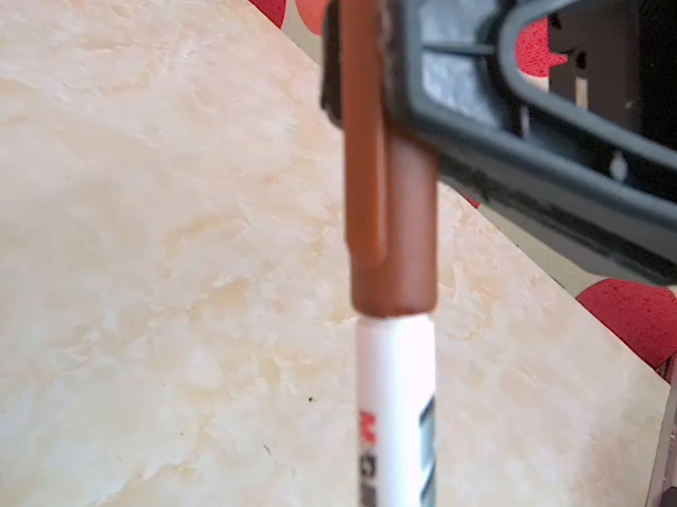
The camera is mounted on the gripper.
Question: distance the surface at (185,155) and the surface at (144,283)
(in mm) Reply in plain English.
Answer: I'd say 135 mm.

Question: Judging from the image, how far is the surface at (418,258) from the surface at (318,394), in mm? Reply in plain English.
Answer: Roughly 326 mm in a straight line.

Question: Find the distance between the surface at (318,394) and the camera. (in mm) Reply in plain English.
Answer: Estimated at 387 mm.

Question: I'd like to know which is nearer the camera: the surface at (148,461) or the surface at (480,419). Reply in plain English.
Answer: The surface at (148,461) is the nearer one.

